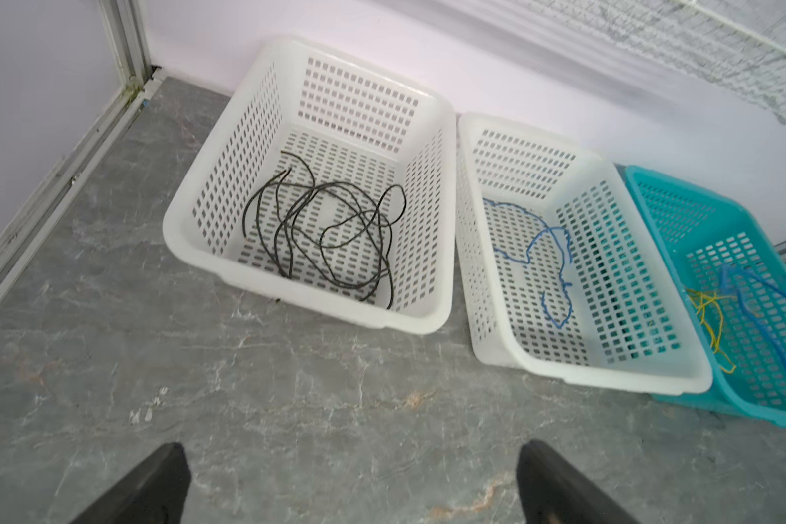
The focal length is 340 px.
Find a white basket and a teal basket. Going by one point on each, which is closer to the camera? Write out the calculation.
White basket: at (317, 104), depth: about 49.4 cm
Teal basket: at (705, 232), depth: about 59.2 cm
Comparison: 49.4 < 59.2
Closer to the camera: white basket
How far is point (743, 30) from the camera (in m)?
0.26
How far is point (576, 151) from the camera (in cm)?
51.5
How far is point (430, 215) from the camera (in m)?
0.40
